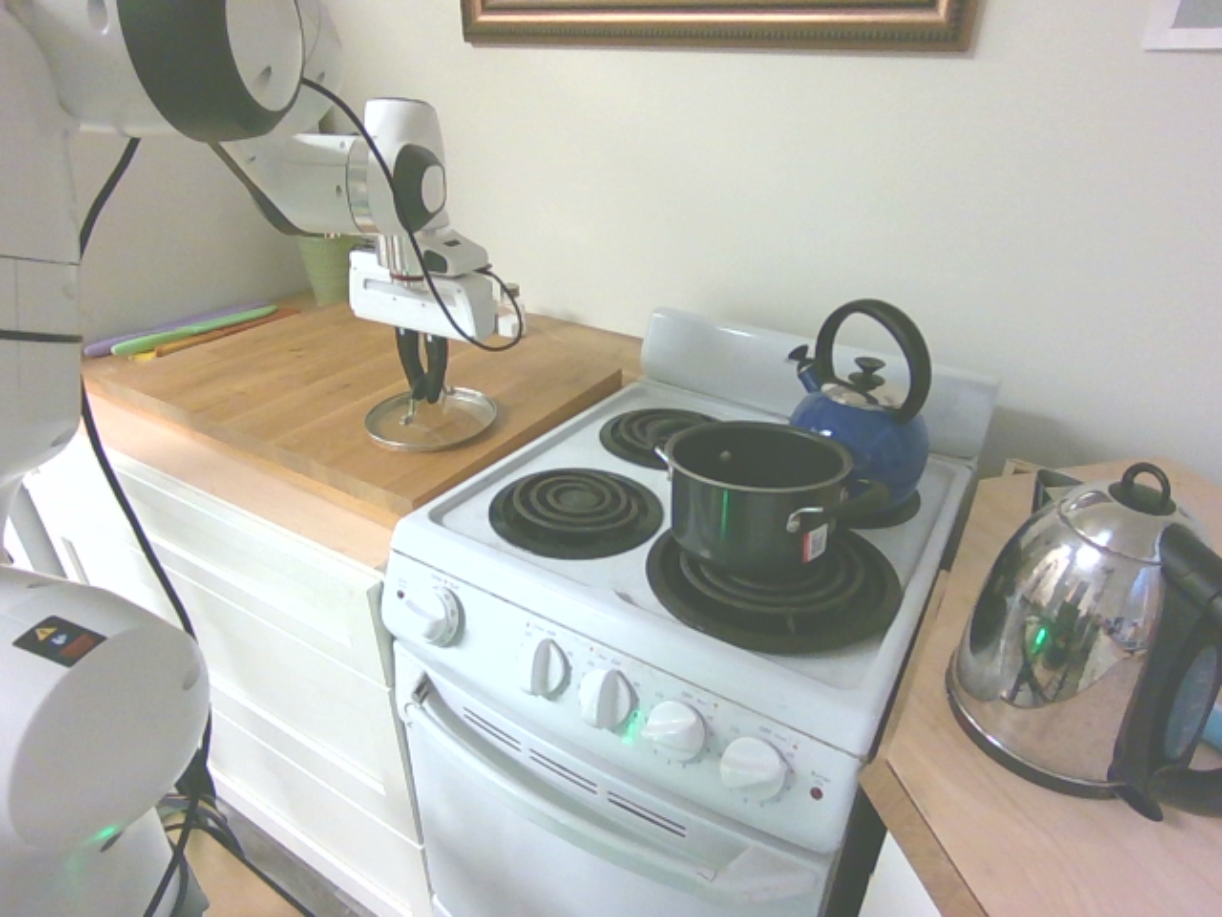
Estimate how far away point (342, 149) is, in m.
0.725
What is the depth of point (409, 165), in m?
0.726
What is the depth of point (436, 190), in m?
0.775
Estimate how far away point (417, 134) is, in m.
0.772
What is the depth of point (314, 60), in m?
0.508
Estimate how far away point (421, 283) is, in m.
0.870
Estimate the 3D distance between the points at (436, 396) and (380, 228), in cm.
25.1
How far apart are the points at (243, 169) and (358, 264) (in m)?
0.240
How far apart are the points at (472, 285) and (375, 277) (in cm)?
14.2
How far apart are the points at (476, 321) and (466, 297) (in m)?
0.030
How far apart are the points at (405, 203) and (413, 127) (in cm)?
9.9
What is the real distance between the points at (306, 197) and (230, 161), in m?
0.080
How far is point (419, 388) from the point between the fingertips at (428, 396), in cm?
1.5
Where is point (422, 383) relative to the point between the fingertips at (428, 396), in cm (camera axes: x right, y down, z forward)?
-0.7, -1.7, 0.0
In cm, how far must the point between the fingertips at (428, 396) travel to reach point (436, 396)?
2.1
